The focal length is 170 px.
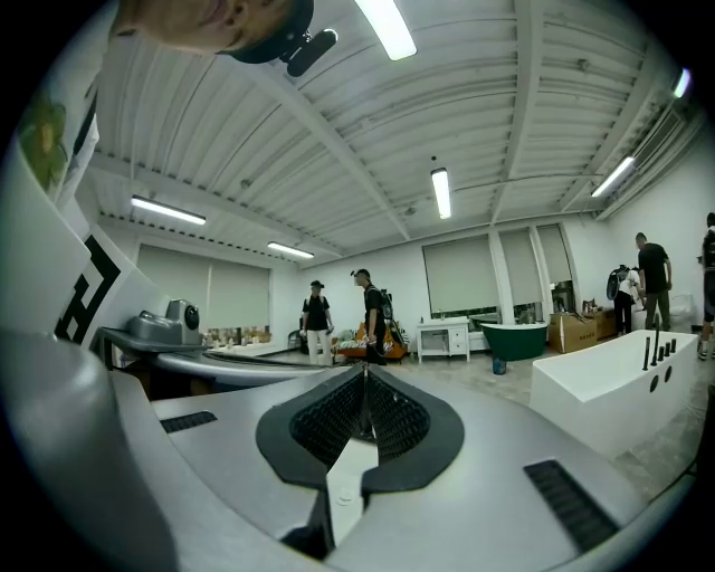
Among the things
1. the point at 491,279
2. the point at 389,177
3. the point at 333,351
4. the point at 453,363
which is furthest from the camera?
the point at 333,351

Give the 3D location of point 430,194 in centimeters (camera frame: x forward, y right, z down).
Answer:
(250.5, 108.2, -149.0)

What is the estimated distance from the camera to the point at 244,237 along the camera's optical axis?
327.5cm

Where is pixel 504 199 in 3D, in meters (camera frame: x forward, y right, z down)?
(2.233, 2.389, -1.472)

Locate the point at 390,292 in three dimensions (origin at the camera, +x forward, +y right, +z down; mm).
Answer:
(4166, 631, 176)

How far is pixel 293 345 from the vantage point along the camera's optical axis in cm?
481.4

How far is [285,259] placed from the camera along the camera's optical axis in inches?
198.56

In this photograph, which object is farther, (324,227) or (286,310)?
(286,310)

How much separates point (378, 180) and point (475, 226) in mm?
2398

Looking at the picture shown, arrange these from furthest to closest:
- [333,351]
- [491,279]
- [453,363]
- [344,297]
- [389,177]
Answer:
[344,297] > [333,351] > [491,279] > [453,363] > [389,177]

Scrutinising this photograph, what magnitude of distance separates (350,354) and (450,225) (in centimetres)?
371.8

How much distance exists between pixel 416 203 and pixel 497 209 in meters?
1.588

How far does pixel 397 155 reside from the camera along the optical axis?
1.719 m

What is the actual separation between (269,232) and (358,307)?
2.807 meters

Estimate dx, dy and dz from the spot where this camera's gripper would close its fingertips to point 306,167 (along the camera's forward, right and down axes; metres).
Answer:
(1.647, -0.702, -1.489)

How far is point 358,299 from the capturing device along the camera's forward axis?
449.6cm

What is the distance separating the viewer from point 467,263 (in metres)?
3.506

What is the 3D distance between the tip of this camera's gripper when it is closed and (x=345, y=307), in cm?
458.8

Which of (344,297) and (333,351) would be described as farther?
(344,297)

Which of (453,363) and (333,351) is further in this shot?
(333,351)

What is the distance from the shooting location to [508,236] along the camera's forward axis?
3.056 metres

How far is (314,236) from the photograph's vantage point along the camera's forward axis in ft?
12.154

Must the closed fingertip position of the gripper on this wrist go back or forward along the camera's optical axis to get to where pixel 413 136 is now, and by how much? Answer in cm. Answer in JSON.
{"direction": "forward", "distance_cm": 133.9}

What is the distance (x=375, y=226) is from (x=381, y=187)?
47.63 inches

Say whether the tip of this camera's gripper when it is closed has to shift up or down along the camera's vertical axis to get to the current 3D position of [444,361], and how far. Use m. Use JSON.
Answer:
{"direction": "down", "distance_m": 1.444}

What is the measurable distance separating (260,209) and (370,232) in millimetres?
2297

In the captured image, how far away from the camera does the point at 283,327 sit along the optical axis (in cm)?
473.3
